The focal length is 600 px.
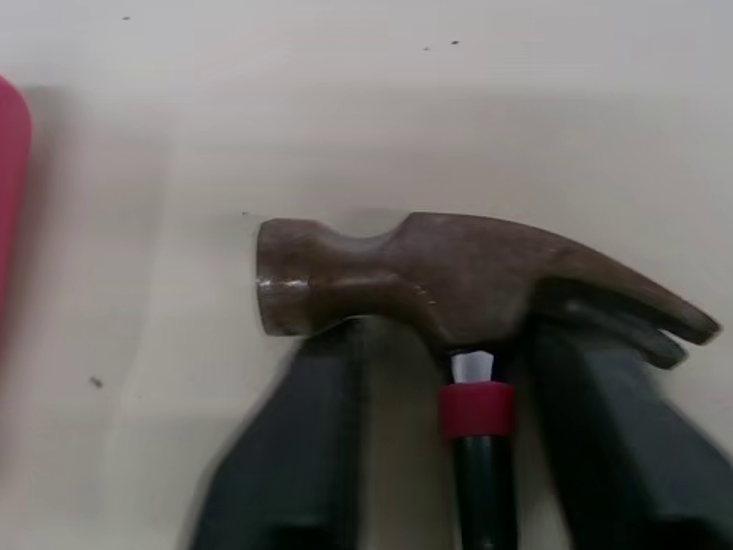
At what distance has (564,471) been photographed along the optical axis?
0.077 metres

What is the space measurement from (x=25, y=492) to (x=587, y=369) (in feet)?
0.274

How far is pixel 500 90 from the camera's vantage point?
0.404 feet

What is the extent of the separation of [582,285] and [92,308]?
0.268 feet

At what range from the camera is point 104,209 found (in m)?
0.113

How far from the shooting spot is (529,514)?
0.296ft

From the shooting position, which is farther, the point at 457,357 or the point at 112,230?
the point at 112,230

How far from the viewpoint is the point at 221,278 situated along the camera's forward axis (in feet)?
0.338

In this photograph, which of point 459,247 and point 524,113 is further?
point 524,113

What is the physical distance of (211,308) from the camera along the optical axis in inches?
3.97

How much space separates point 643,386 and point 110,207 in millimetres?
95

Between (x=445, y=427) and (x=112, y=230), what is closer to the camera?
(x=445, y=427)

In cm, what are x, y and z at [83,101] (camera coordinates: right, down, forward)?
(-5.9, -3.6, 12.6)

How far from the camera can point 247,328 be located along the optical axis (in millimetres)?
98

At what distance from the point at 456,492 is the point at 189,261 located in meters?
0.059

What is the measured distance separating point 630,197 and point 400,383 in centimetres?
5.4

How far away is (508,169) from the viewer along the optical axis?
0.111 m

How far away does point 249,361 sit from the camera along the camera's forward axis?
0.314 feet

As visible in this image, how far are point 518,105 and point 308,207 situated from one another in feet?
0.161

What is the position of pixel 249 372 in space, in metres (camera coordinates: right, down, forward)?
(-0.018, 0.015, 0.095)

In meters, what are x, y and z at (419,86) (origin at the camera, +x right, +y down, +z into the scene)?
(0.011, -0.040, 0.125)
